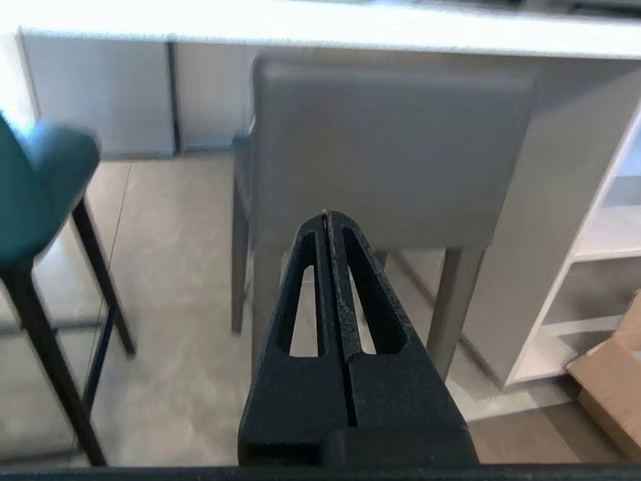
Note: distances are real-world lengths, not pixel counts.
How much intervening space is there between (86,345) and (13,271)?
2.254 feet

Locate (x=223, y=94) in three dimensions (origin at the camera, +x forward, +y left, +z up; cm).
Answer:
(236.7, 54.6, 81.5)

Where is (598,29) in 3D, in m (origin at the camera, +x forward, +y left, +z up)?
(0.619, -0.385, 0.294)

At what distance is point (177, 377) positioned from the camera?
111.0 cm

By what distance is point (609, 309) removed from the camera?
137.1 cm

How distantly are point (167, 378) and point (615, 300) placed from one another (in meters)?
1.386

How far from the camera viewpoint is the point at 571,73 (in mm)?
844

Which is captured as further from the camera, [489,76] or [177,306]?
[177,306]

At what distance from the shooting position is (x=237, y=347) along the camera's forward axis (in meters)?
1.223

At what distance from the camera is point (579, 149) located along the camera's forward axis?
0.839m

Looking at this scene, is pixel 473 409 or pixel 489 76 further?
pixel 473 409

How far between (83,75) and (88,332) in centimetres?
144.0

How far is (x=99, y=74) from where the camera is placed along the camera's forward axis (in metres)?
2.039

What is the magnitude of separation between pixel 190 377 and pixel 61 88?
171.1cm

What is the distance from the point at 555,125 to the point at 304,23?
0.620 meters

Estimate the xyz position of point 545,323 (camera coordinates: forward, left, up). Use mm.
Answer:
(1263, -638, -235)

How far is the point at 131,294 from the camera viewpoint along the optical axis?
136.0cm

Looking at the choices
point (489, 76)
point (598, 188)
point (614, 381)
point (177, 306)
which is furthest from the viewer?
point (177, 306)

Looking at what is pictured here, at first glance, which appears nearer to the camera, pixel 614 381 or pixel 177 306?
pixel 614 381

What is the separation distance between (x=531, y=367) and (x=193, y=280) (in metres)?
1.045

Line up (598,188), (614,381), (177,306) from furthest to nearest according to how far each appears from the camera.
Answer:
(177,306) → (614,381) → (598,188)

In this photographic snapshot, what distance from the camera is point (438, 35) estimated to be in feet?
1.829

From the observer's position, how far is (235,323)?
1.246 metres
